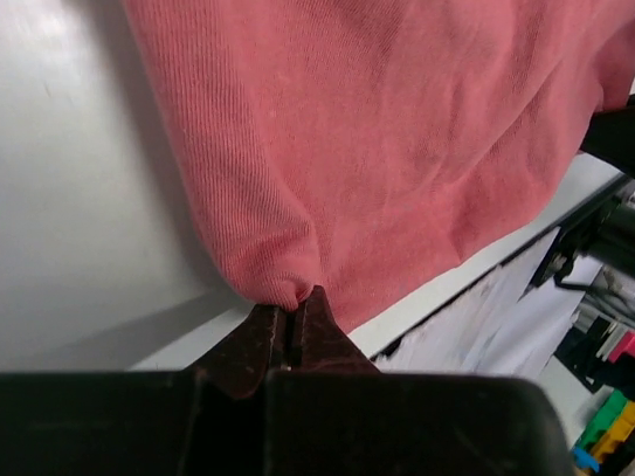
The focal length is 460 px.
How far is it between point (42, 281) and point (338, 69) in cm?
9.0

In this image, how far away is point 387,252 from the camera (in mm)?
184

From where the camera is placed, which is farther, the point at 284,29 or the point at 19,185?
the point at 284,29

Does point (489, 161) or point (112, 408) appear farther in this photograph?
point (489, 161)

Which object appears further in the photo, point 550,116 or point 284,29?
point 550,116

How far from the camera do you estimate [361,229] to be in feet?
0.55

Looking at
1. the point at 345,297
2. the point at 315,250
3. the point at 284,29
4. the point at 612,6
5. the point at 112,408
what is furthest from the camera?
the point at 612,6

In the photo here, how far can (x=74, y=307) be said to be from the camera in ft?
0.36

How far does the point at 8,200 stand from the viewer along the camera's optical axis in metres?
0.09

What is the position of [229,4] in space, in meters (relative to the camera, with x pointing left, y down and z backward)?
(0.017, -0.046, -0.091)

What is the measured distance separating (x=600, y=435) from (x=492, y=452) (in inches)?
120.55

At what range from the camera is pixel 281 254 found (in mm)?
127

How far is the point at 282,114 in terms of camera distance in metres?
0.12

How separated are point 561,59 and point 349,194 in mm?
121

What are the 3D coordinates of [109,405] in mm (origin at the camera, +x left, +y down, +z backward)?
(15, 12, -33)

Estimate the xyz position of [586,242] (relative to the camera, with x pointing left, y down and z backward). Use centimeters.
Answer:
(-25.9, 0.4, -43.9)

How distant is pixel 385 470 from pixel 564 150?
0.801 feet

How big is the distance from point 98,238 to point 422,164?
0.11 m

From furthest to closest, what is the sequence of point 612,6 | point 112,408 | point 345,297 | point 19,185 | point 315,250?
point 612,6 → point 345,297 → point 315,250 → point 19,185 → point 112,408

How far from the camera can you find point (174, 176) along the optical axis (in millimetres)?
109

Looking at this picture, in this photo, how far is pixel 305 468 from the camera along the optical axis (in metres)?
0.03

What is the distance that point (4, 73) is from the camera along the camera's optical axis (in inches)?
3.00

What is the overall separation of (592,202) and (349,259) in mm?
339
